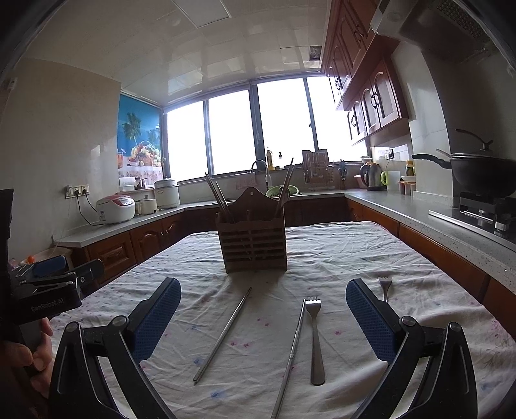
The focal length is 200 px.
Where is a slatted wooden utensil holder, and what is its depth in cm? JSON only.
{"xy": [253, 243], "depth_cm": 42.6}
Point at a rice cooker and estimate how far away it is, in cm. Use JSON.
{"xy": [115, 208], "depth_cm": 115.3}
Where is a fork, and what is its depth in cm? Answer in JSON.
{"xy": [318, 377], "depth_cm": 15.0}
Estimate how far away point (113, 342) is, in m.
0.048
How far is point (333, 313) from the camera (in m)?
0.254
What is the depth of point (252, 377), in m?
0.162
